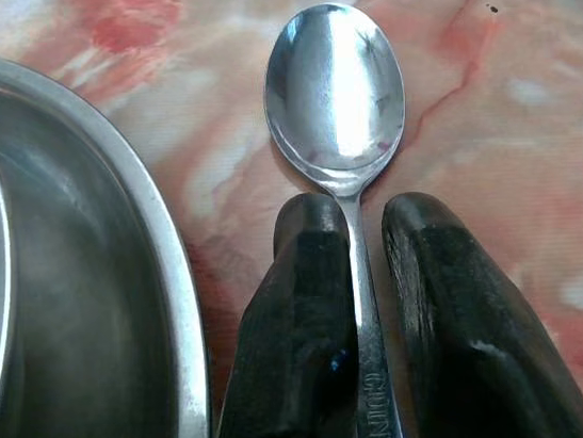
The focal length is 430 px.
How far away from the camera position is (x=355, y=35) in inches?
5.36

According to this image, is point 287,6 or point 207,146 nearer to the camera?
point 207,146

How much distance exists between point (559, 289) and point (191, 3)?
0.16 metres

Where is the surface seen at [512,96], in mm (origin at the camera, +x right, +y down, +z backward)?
(70, -39, -131)

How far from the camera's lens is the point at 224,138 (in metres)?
0.13

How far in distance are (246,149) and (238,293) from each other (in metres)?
0.04

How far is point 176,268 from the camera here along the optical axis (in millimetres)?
91

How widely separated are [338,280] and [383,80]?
85mm

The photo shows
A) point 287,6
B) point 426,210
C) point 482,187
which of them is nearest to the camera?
point 426,210

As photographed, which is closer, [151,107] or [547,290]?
[547,290]

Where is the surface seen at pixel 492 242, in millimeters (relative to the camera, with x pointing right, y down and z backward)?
(51, 6, -107)

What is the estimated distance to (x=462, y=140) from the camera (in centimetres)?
12.2

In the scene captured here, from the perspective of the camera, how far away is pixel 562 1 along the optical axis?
0.15 meters

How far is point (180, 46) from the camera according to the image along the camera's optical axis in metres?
0.15

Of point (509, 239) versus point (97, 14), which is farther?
point (97, 14)

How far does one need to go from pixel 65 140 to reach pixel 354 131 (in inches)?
3.16

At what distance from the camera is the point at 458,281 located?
0.207ft

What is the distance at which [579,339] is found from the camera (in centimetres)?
9.4

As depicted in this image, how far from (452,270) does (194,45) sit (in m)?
0.12

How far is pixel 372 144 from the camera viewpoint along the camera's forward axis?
12.2 centimetres

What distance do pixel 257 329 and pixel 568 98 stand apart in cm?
12.6

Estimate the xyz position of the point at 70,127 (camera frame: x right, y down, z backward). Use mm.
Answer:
(-59, -24, -114)

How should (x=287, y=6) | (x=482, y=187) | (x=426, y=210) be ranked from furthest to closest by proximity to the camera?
(x=287, y=6)
(x=482, y=187)
(x=426, y=210)
